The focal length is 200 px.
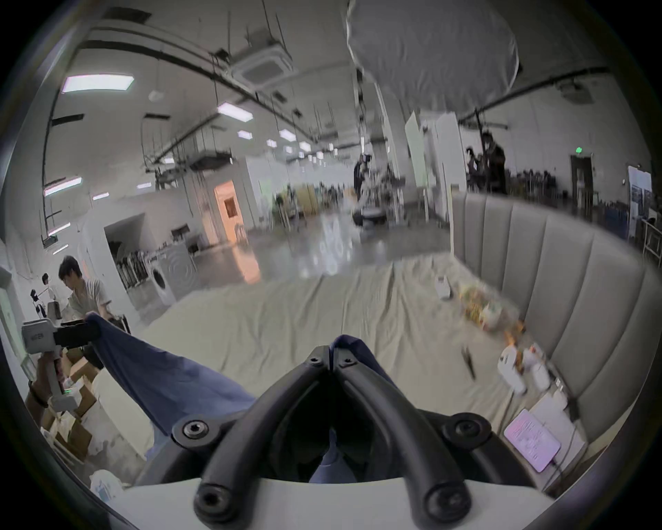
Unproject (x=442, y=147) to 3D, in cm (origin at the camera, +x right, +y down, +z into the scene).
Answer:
(176.1, -187.3, 241.9)

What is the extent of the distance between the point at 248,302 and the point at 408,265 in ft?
3.04

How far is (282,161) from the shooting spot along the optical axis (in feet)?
21.19

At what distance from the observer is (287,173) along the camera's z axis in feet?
21.71

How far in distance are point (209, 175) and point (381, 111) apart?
6500 mm

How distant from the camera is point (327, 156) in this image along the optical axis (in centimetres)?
641.9

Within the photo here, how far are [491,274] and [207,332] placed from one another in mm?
1252

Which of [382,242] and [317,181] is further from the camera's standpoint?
[317,181]

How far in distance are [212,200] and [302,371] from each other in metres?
8.21

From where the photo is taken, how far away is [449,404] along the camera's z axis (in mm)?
321

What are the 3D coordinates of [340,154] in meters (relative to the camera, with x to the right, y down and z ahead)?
(0.330, -3.978, 6.348)

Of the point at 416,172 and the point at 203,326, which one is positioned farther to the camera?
the point at 416,172

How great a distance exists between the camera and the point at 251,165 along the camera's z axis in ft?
20.82

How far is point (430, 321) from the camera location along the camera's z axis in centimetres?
59.8

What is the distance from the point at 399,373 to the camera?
17.91 inches

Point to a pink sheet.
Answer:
[531,439]

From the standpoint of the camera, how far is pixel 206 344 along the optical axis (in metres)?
0.72

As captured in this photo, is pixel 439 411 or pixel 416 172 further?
pixel 416 172
